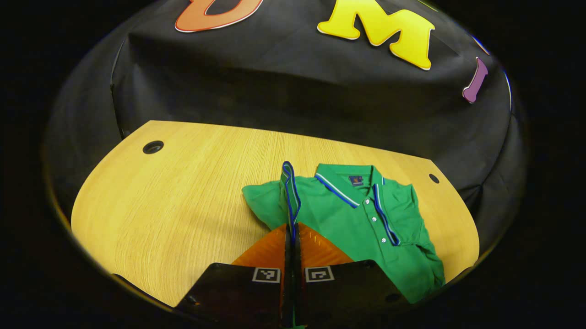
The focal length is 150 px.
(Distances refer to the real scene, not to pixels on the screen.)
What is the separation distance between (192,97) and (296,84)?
274mm

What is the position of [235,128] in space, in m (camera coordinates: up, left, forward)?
(0.123, 0.161, 0.380)

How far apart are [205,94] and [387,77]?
478 mm

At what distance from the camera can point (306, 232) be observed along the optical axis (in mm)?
119

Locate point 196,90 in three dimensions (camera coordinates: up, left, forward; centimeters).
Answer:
(22.2, 24.7, 26.9)

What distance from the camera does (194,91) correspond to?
0.268 m

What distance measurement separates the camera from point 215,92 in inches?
11.19

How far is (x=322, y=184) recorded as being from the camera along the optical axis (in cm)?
26.5

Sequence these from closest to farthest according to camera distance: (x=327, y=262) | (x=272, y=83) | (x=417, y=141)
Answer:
(x=327, y=262), (x=272, y=83), (x=417, y=141)

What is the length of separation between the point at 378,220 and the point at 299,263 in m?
0.203

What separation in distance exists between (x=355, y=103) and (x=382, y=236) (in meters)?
0.355

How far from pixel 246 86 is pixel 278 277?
378 millimetres

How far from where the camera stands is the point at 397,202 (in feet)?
0.832

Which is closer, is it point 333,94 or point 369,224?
point 369,224

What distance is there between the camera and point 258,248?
90 mm

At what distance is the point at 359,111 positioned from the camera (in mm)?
348

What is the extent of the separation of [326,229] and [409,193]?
274 millimetres

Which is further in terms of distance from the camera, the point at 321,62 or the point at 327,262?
the point at 321,62

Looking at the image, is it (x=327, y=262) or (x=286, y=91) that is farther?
(x=286, y=91)

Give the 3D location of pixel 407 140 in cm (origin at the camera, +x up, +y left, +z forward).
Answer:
(11.3, -43.8, 42.4)

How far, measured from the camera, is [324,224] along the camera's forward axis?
19.8cm

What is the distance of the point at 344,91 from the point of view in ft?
1.003

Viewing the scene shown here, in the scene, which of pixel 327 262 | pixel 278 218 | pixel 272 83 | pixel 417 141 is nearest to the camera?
pixel 327 262
